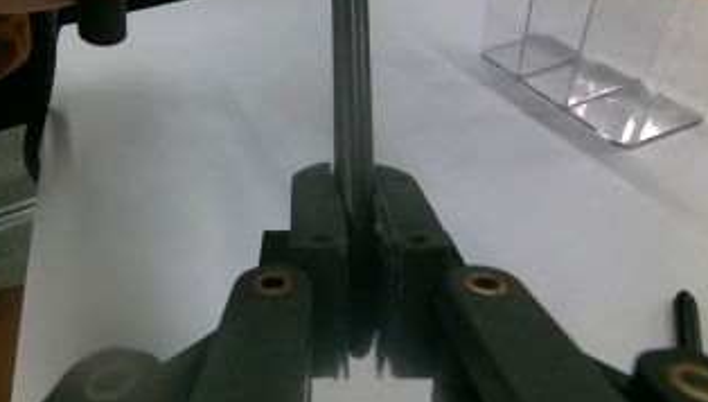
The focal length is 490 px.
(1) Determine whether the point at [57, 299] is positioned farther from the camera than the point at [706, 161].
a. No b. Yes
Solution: a
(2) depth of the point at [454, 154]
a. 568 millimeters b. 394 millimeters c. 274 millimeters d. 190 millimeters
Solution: c
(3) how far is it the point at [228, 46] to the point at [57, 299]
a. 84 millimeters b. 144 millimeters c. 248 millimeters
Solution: c
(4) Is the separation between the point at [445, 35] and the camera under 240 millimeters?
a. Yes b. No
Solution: b
